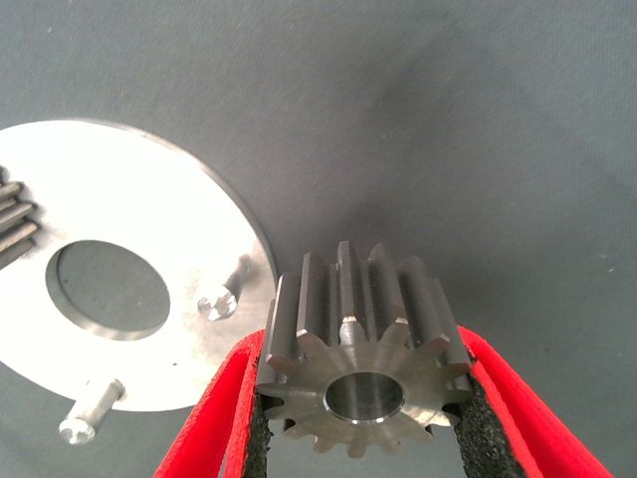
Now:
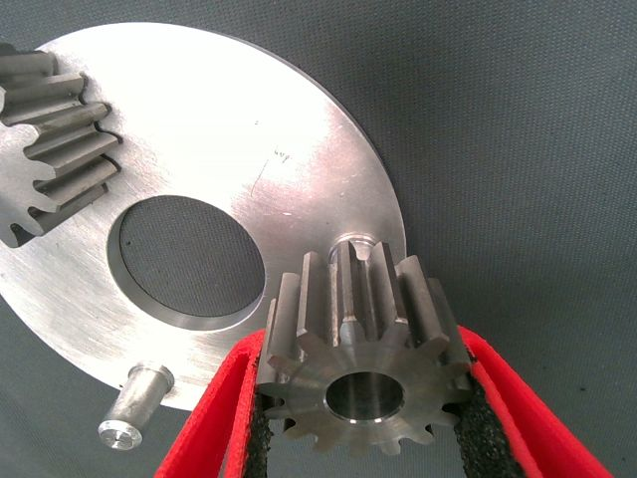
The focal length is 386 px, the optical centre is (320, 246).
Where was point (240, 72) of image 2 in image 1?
[107, 148]
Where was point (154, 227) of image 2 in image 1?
[82, 265]
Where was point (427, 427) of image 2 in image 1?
on the gripper
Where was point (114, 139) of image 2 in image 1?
[30, 206]
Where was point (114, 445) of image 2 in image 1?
[71, 441]
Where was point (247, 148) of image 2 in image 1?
[127, 200]
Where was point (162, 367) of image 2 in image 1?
[110, 376]
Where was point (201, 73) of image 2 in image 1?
[81, 153]
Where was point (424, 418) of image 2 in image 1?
on the gripper
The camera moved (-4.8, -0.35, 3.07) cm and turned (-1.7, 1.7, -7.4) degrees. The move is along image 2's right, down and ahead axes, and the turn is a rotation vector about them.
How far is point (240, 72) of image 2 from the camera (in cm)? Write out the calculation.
In image 1: (107, 148)
Lens distortion: small
With the camera's turn undone = (107, 148) rotated by (1.7, -1.7, 7.4) degrees = (105, 106)
Disparity in x = 105 - 240 = -135 px
Pixels from centre = 105 - 320 = -215 px
Depth = (focal length * move right - pixels from centre * move ahead) / disparity = (386 * (-4.8) - (-215) * 3.07) / (-135) = (-1852.8 - (-660.05)) / (-135) = -1192.75 / (-135) = 8.8 cm
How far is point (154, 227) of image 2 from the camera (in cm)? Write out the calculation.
In image 1: (82, 265)
Lens distortion: small
With the camera's turn undone = (82, 265) rotated by (1.7, -1.7, 7.4) degrees = (66, 222)
Disparity in x = 66 - 154 = -88 px
Pixels from centre = 66 - 320 = -254 px
Depth = (focal length * move right - pixels from centre * move ahead) / disparity = (386 * (-4.8) - (-254) * 3.07) / (-88) = (-1852.8 - (-779.78)) / (-88) = -1073.02 / (-88) = 12.2 cm
